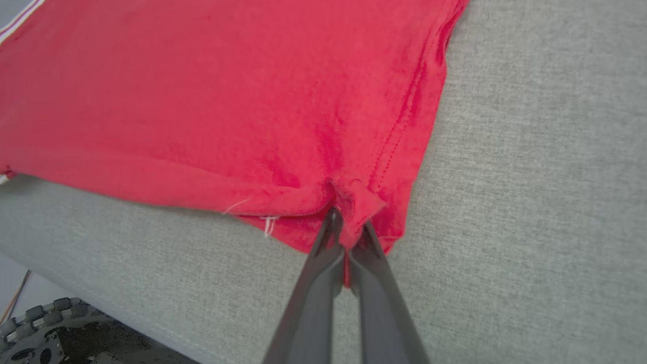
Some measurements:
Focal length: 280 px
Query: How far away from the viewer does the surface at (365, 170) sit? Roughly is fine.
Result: roughly 5 inches
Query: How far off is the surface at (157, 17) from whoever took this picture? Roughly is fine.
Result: roughly 8 inches
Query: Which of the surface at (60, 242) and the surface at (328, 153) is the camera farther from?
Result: the surface at (60, 242)
